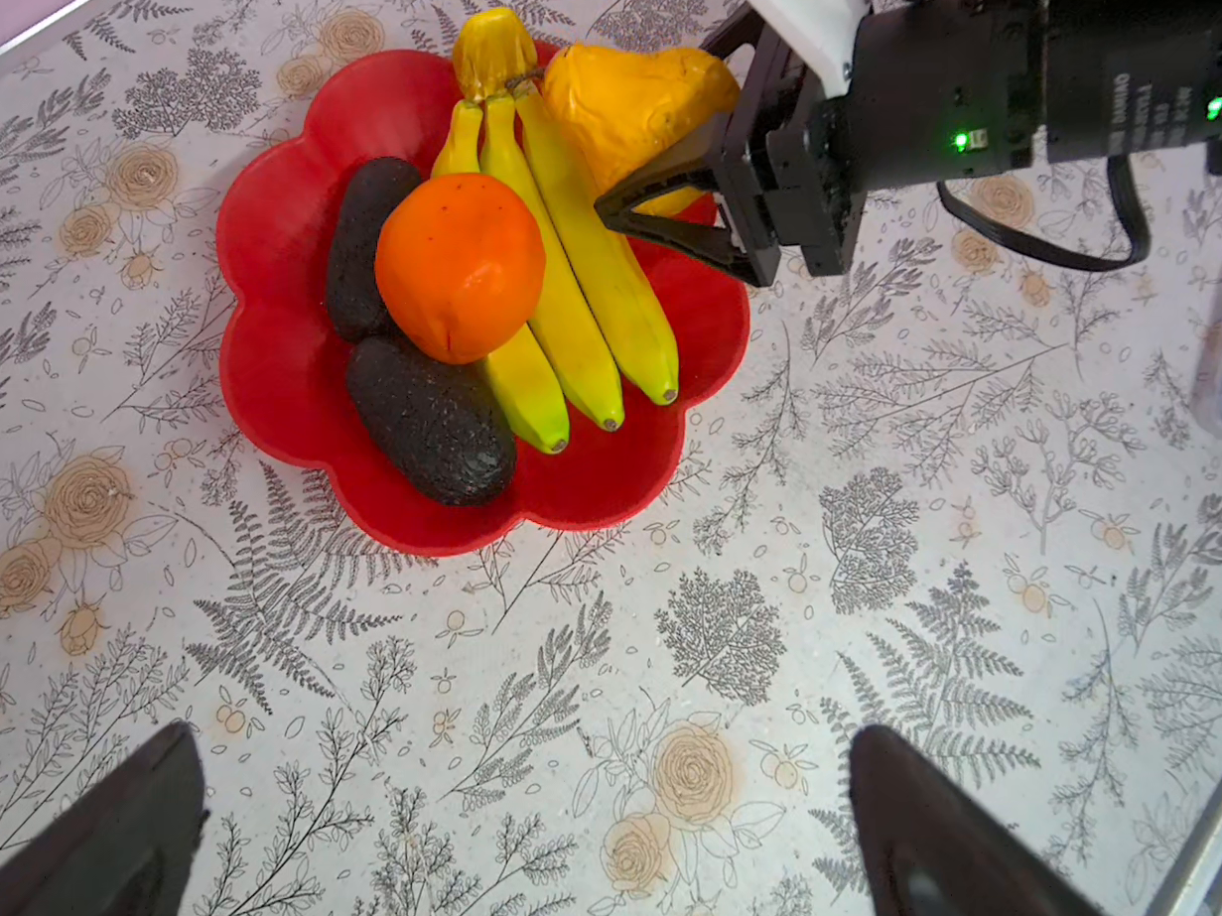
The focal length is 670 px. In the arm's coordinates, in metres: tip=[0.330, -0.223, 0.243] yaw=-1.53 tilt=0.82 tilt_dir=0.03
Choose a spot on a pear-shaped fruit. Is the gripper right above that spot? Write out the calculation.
Pear-shaped fruit: at (621, 99)
Going straight down, the gripper lands at: (523, 665)
Offset right in the picture ≈ 0.036 m
Offset up in the picture ≈ 0.195 m
Picture right, in the arm's axes = (cos(yaw), sin(yaw)) = (cos(-1.53), sin(-1.53)) = (0.041, -0.999)
Picture up, in the arm's axes = (-sin(yaw), cos(yaw)) = (0.999, 0.041)
Move = offset right × picture right + offset up × picture up = 0.036 × (0.041, -0.999) + 0.195 × (0.999, 0.041) = (0.196, -0.028) m
Target = tip + move = (0.330, -0.223) + (0.196, -0.028) = (0.526, -0.251) m
Length of the move = √(0.196² + (-0.028)²) = 0.198 m
Lined up (within 0.02 m)? 0.198 ≥ 0.02, so no
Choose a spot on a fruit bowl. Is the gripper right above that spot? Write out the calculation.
Fruit bowl: at (279, 372)
Going straight down, the gripper lands at: (523, 665)
Offset right in the picture ≈ -0.116 m
Offset up in the picture ≈ 0.121 m
Picture right, in the arm's axes = (cos(yaw), sin(yaw)) = (cos(-1.53), sin(-1.53)) = (0.041, -0.999)
Picture up, in the arm's axes = (-sin(yaw), cos(yaw)) = (0.999, 0.041)
Move = offset right × picture right + offset up × picture up = -0.116 × (0.041, -0.999) + 0.121 × (0.999, 0.041) = (0.116, 0.121) m
Target = tip + move = (0.330, -0.223) + (0.116, 0.121) = (0.446, -0.102) m
Length of the move = √(0.116² + 0.121²) = 0.168 m
Lined up (within 0.02 m)? 0.168 ≥ 0.02, so no
